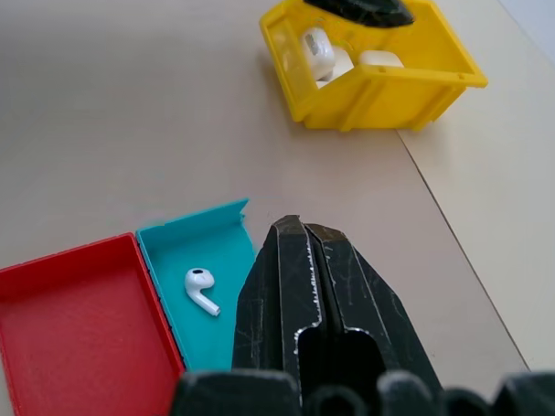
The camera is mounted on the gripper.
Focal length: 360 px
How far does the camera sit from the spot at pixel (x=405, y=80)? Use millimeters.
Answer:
Depth: 280 millimeters.
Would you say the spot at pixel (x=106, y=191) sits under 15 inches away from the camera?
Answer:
yes
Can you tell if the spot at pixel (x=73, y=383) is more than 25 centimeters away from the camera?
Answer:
no
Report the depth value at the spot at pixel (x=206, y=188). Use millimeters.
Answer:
Around 258 millimeters.
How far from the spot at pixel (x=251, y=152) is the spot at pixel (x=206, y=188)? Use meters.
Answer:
roughly 0.052 meters
